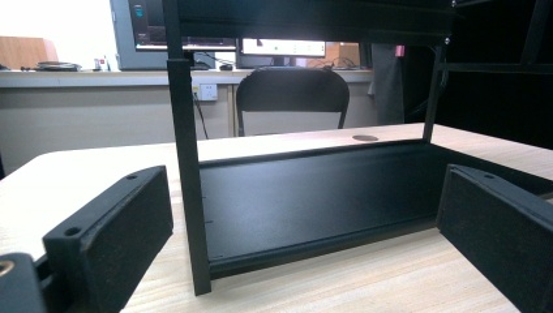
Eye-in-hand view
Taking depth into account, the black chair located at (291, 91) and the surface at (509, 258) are 109.4 cm apart.
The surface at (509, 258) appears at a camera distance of 7.2 cm.
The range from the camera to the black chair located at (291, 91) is 112.9 cm.
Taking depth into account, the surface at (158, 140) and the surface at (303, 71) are 86.1 cm apart.
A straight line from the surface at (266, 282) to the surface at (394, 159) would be 30.6 cm long.
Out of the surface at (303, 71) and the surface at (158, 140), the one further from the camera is the surface at (158, 140).
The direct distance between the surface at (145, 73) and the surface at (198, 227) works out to 140.7 cm.
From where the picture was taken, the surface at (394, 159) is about 42.9 cm away.
